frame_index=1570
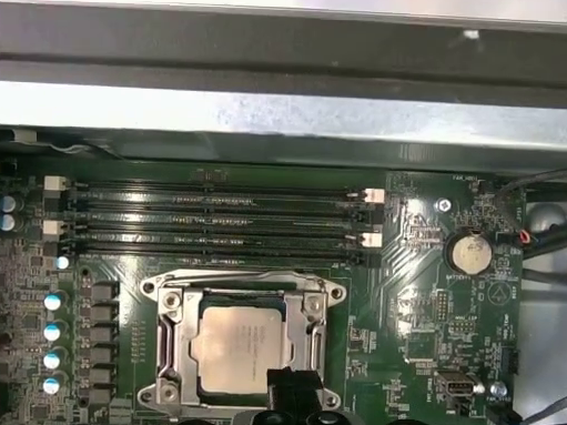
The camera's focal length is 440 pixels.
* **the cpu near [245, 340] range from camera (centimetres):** 21.4
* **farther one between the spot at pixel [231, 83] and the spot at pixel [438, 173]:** spot at pixel [438, 173]
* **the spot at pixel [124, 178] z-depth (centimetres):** 21.6
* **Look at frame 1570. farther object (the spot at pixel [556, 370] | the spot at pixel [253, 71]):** spot at pixel [556, 370]
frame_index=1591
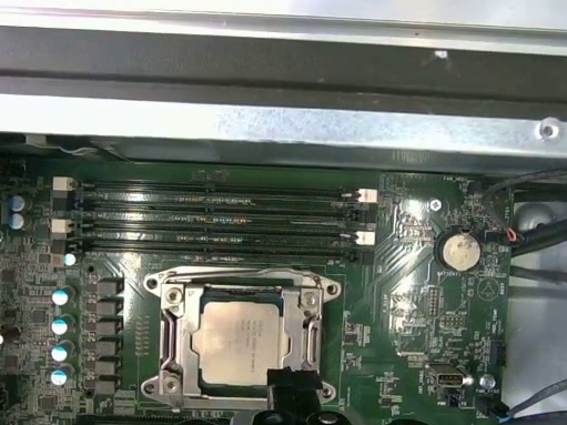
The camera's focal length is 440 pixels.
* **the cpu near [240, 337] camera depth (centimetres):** 22.4
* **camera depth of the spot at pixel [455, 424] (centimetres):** 24.2
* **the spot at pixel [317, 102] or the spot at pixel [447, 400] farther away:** spot at pixel [447, 400]
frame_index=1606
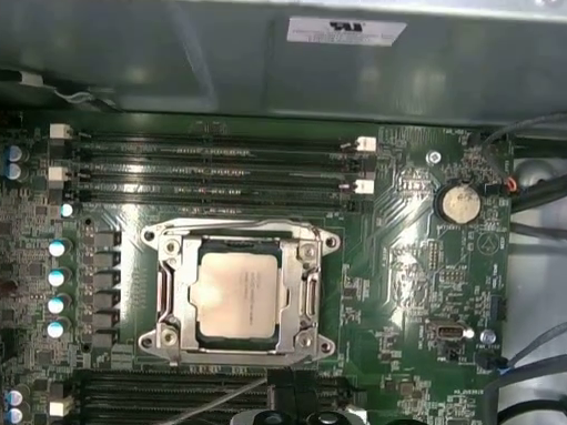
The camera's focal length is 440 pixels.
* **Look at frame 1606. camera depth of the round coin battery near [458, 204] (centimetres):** 23.2
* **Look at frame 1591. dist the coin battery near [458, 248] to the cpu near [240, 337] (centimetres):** 12.4
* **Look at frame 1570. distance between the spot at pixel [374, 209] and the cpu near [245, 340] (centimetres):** 9.0
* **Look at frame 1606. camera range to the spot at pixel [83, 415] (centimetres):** 22.0
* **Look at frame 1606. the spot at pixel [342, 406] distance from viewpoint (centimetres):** 22.7
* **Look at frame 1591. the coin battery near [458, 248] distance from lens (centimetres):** 23.3
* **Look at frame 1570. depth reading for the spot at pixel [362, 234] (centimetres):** 21.9
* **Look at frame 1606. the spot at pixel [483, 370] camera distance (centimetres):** 24.2
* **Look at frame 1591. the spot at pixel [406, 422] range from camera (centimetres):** 11.2
